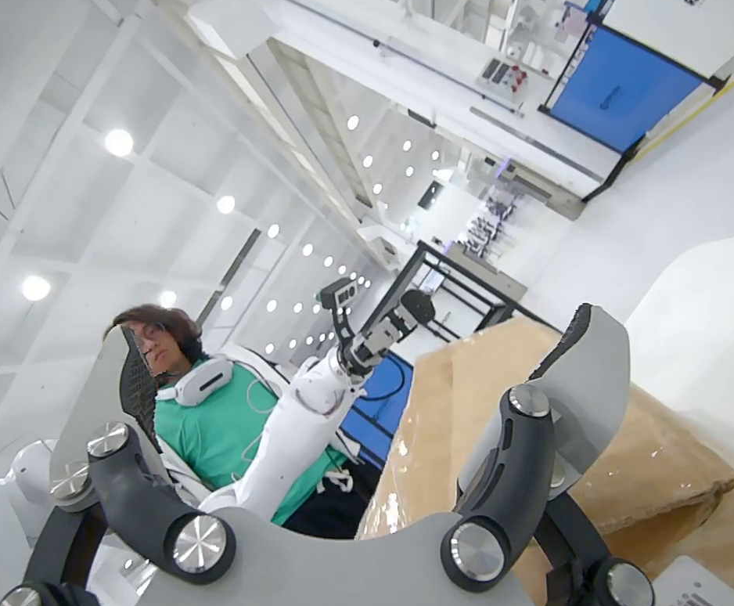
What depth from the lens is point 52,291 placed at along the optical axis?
383.9 centimetres

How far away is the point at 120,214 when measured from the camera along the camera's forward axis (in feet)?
13.150

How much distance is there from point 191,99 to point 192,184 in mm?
992

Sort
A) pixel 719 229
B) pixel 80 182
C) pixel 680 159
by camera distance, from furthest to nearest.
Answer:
1. pixel 80 182
2. pixel 680 159
3. pixel 719 229

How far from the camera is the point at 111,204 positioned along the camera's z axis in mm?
3889

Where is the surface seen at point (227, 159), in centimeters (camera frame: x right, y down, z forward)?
(-185.4, -183.9, 477.0)

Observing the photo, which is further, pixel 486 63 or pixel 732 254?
pixel 486 63

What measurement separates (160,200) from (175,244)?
2.207ft

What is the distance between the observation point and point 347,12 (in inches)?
139.71

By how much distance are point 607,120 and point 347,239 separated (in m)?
4.522

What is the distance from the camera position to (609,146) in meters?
3.941

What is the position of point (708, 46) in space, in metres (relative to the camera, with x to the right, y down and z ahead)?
(2.503, -1.870, 2.516)

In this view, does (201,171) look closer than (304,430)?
No

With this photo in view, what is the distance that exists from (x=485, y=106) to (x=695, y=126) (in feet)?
6.373

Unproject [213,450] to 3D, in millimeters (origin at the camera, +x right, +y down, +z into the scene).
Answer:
(-342, 326, 816)

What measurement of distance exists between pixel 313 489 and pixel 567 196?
4.493 meters

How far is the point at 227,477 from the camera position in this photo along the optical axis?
799mm

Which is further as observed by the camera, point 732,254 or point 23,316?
point 23,316

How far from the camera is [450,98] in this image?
3.909 metres

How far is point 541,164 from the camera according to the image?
4066mm

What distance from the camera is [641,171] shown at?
3.087 m

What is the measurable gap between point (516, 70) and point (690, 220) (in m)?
2.685

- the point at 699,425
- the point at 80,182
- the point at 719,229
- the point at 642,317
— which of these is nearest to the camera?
the point at 699,425
